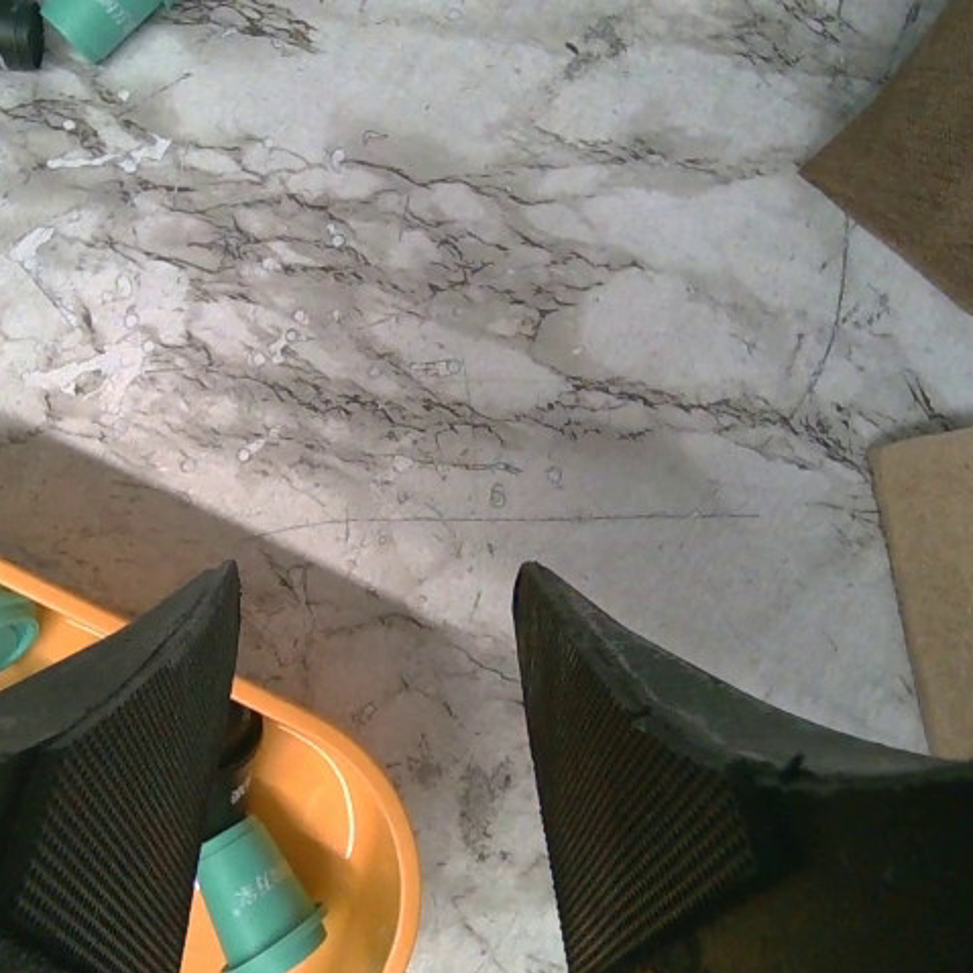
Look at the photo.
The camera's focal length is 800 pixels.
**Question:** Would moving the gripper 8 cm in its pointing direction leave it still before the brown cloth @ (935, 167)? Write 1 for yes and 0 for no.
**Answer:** 1

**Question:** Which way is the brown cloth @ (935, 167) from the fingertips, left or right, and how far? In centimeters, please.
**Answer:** right by 17.0 cm

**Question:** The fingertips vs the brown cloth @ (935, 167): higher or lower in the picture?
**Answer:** lower

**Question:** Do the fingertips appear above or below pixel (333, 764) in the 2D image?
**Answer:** above

